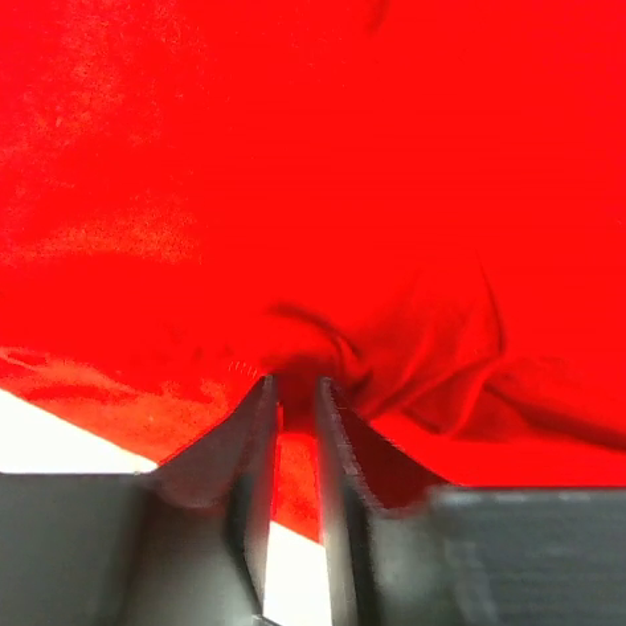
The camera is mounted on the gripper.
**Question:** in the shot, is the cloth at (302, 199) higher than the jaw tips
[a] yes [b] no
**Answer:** a

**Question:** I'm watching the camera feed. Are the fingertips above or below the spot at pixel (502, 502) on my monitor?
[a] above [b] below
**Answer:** a

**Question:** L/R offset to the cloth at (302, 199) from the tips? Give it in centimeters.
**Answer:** Right 0.2 cm.

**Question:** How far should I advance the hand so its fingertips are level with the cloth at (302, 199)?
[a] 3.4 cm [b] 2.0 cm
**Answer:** b

